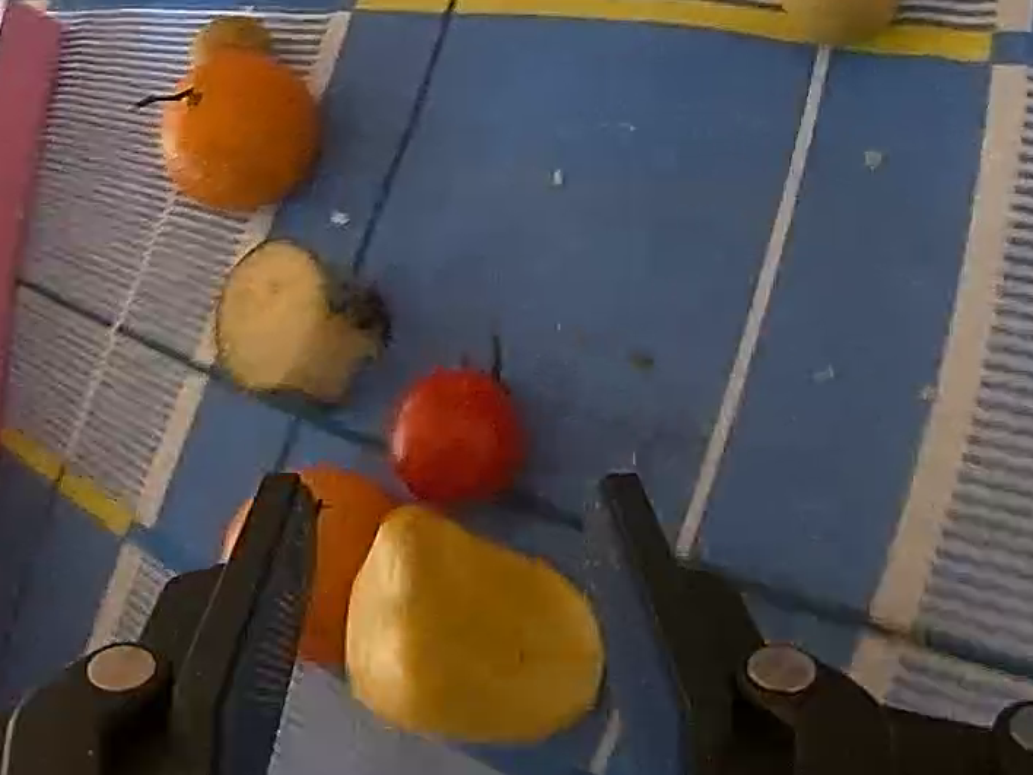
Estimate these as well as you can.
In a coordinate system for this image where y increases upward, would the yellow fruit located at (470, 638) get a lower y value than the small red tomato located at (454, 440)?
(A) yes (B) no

A

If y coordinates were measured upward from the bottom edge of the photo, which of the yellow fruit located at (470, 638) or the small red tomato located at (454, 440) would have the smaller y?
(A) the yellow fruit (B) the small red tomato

A

